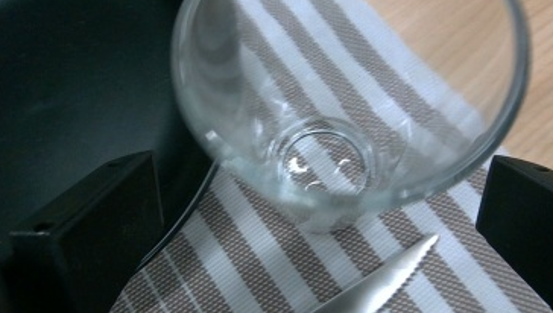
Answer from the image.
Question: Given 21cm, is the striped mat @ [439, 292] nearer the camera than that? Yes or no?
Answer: yes

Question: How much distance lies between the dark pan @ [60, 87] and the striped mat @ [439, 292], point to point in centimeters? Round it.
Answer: 22

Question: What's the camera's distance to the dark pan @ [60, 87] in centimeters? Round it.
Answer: 18

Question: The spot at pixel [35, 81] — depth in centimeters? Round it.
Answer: 18

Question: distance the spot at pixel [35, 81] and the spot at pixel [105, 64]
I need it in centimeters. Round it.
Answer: 4

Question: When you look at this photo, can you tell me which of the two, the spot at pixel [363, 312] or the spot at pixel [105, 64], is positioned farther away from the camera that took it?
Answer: spot at pixel [105, 64]

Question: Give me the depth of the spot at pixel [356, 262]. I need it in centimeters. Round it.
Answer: 15

